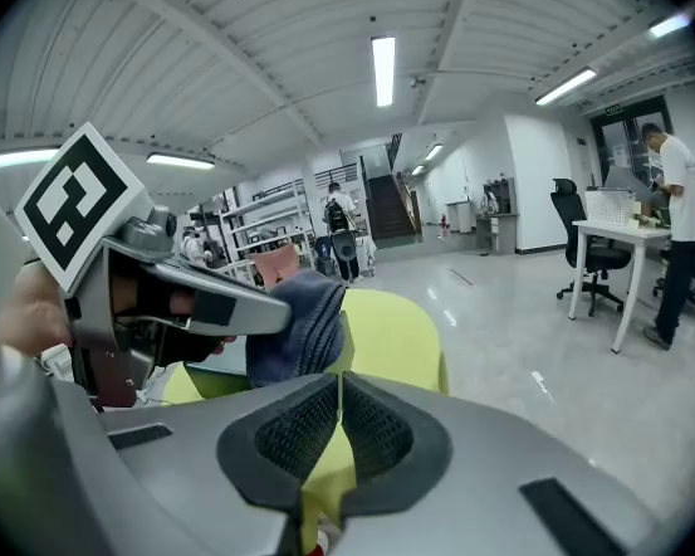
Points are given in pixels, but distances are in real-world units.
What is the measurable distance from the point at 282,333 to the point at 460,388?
118.1 cm

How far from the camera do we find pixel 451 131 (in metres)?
3.780

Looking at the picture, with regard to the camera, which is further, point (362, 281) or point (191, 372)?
point (362, 281)

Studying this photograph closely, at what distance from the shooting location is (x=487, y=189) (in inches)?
124.39

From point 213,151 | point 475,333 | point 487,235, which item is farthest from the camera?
point 487,235

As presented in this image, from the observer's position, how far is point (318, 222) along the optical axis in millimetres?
3994

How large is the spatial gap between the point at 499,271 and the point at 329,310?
303.9 centimetres

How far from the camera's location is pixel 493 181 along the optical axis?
3.028 metres

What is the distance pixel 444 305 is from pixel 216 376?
2.014 m

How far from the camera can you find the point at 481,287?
6.517ft

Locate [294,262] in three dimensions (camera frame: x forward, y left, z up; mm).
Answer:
(2635, 747, 224)

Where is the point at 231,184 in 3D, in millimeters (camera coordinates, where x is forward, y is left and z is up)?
(3948, 2807, 2307)

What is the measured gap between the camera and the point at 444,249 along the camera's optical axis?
393.6 cm

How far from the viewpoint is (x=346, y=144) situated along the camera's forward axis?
343.8cm

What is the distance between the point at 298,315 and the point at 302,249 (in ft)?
13.125

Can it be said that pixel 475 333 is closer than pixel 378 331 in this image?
No

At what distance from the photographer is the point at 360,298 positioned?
0.573 metres

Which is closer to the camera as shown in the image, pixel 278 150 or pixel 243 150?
pixel 243 150

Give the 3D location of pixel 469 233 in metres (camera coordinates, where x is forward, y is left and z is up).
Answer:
(4.027, -2.876, 1.057)

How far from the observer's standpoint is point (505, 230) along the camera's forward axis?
2765mm

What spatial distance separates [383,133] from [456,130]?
213.2 centimetres

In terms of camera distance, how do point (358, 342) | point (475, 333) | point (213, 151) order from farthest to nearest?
point (213, 151) → point (475, 333) → point (358, 342)

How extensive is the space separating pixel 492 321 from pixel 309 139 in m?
4.329
